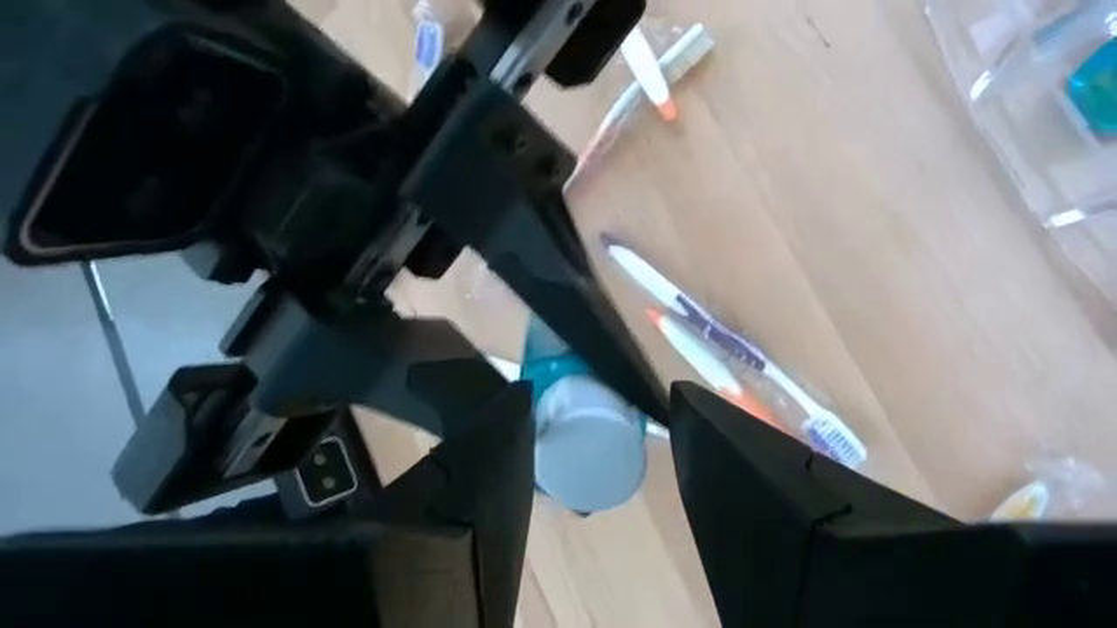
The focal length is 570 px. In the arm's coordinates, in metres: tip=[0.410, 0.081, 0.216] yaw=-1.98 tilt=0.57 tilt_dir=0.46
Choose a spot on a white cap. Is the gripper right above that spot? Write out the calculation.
White cap: at (590, 456)
Going straight down, the gripper lands at: (617, 404)
Gap right in the image ≈ -0.005 m
Gap up in the image ≈ -0.010 m
Image right, in the arm's axes = (cos(yaw), sin(yaw)) = (cos(-1.98), sin(-1.98)) = (-0.398, -0.917)
Image up, in the arm's axes = (-sin(yaw), cos(yaw)) = (0.917, -0.398)
Move = gap right × image right + gap up × image up = -0.005 × (-0.398, -0.917) + (-0.010) × (0.917, -0.398) = (-0.007, 0.009) m
New position = tip + move = (0.410, 0.081) + (-0.007, 0.009) = (0.403, 0.090) m
Distance to move = √((-0.007)² + 0.009²) = 0.011 m
Lined up (within 0.02 m)? 0.011 < 0.02, so yes
